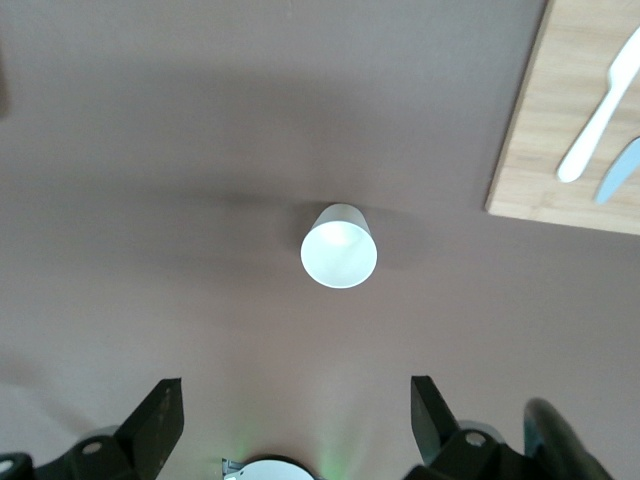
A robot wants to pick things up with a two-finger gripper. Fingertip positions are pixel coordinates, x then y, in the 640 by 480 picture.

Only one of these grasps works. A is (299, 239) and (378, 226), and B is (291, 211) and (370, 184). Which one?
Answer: A

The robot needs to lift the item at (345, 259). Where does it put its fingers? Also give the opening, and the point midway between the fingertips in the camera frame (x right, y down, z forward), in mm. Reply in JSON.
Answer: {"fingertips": [[301, 231], [380, 240]], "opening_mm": 90, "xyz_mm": [21, -6, 440]}

